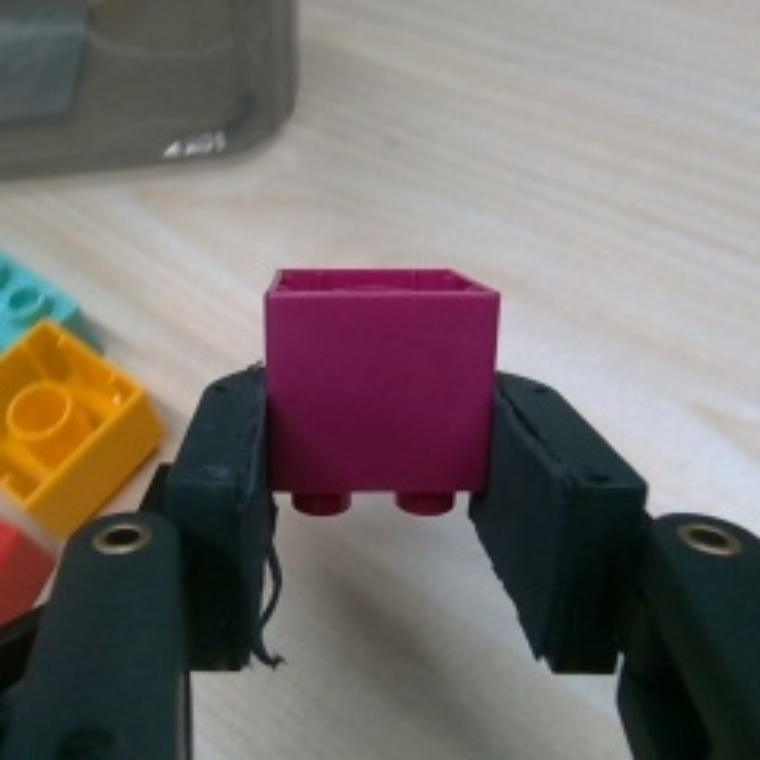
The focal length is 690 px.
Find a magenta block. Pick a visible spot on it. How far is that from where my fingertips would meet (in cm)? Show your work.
Where the fingertips would meet: pixel (369, 432), depth ≈ 11.2 cm
Magenta block: pixel (378, 334), depth ≈ 9.0 cm
Forward = object depth - fingertip depth = 9.0 - 11.2 = -2.2 cm
Right of the fingertips ≈ -0.1 cm
Down from the fingertips ≈ -1.4 cm
Distance = sqrt(forward^2 + right^2 + down^2) = sqrt((-2.2)^2 + (-0.1)^2 + (-1.4)^2) = 2.6 cm
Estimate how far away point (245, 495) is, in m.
0.07
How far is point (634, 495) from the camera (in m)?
0.07
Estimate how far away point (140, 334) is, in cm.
17.3
